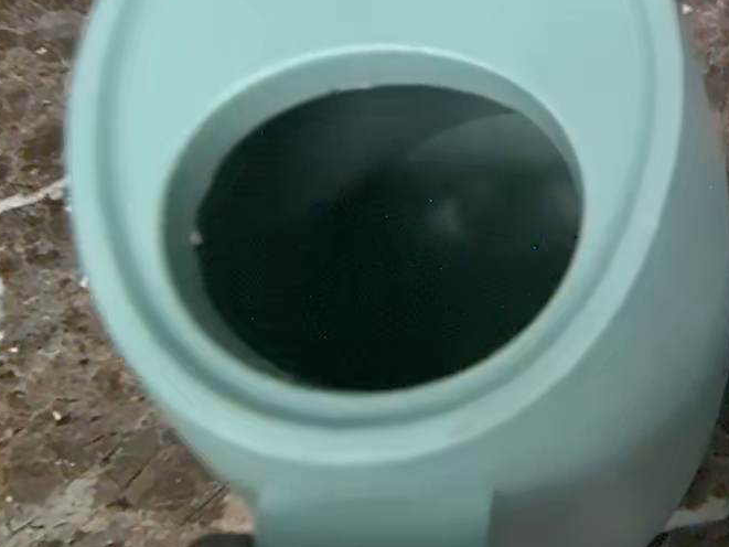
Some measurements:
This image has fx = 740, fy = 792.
Next, the distance between the surface at (60, 133) and the surface at (32, 283). I need it in millimeters. -> Approximately 55mm
depth of the surface at (20, 54)
I need it in millimeters. -> Approximately 337mm
What's the camera's distance to the surface at (220, 146)? I need it in millimeters. -> Approximately 107mm
depth from camera for the surface at (32, 283)
I need it in millimeters. -> Approximately 307mm
